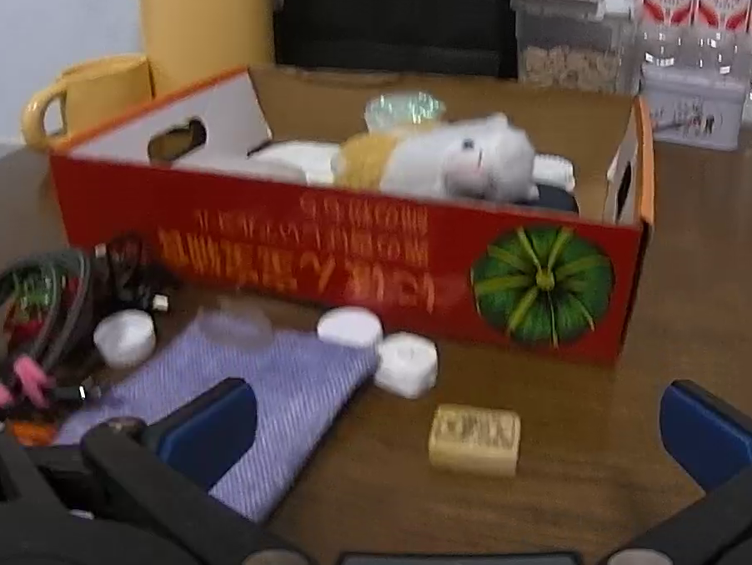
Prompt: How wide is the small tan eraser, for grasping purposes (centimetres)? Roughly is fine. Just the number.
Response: 3

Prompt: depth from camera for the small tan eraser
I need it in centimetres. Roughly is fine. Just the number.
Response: 21

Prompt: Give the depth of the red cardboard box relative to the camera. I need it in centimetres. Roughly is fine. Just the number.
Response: 26

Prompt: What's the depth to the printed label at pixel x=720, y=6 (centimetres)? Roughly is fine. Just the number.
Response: 59

